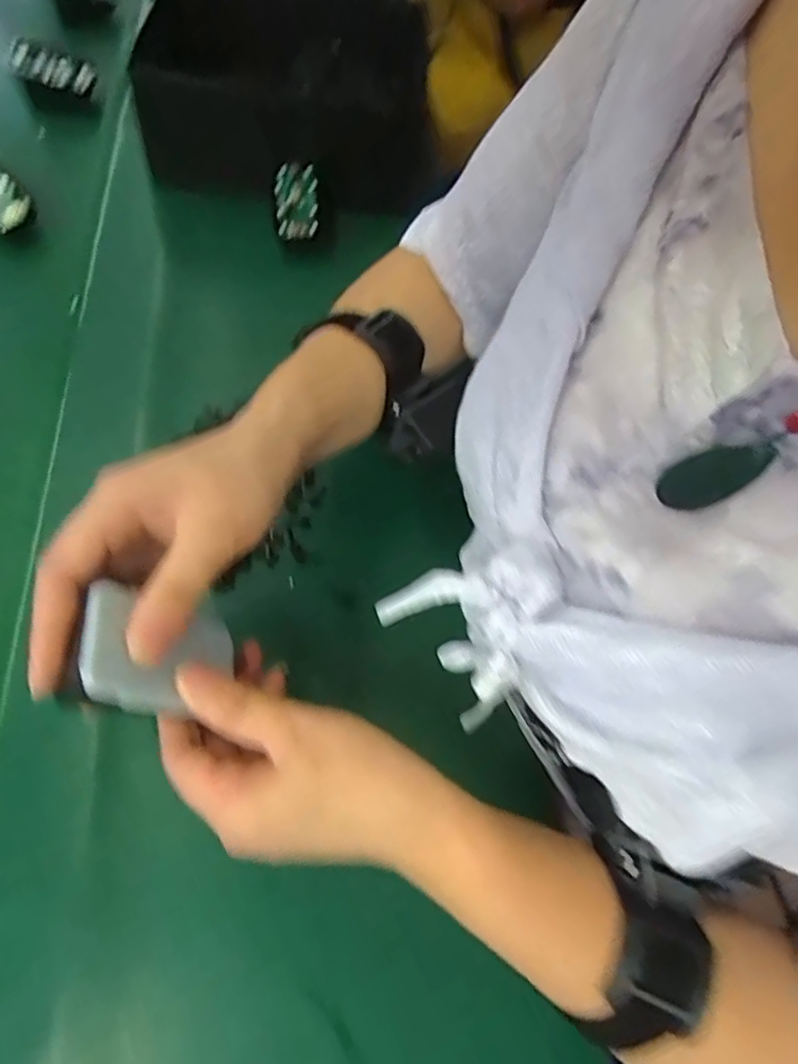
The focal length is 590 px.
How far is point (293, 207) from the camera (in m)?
0.490
